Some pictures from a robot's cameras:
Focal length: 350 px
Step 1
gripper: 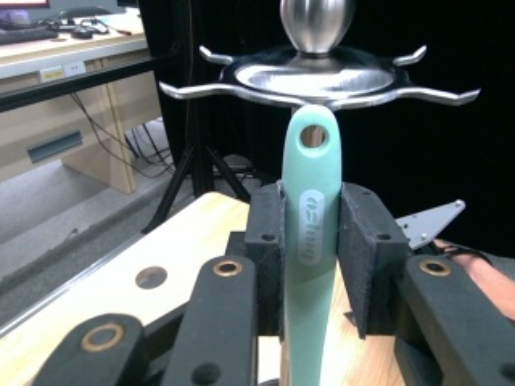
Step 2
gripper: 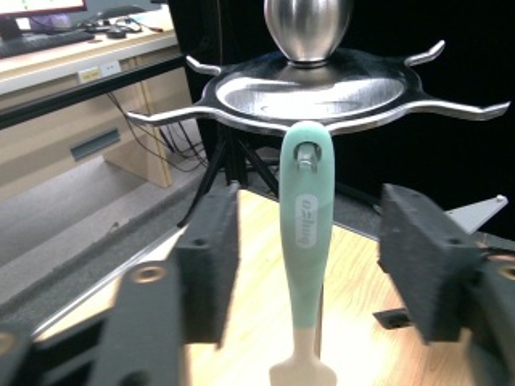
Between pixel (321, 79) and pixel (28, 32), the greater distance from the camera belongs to pixel (28, 32).
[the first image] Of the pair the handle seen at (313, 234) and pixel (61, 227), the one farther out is pixel (61, 227).
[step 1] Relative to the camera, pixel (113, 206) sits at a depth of 5.6 ft.
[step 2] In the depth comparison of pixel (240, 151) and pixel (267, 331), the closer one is pixel (267, 331).
